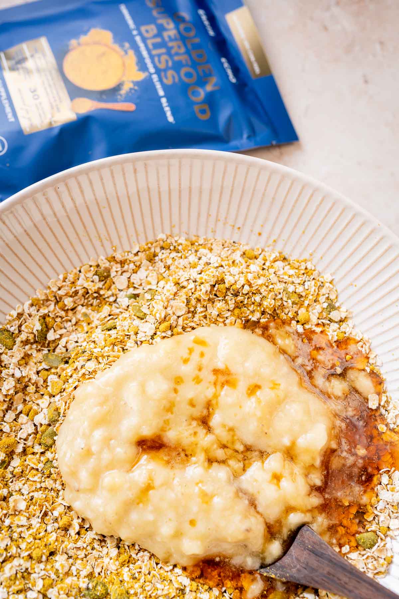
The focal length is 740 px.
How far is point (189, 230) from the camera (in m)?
0.397
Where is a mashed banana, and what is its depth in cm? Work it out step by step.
Position in the image: (198, 449)
Opposite edges: (59, 451), (332, 441)
Size in pixels = √((332 - 59)² + (451 - 441)²) = 273 px
Actual size ≈ 13.0 cm
Distance = focal length · actual size / size in pixels = 740 · 13.0 / 273 = 35.2 cm
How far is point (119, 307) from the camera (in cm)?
38.5
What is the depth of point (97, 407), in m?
0.350
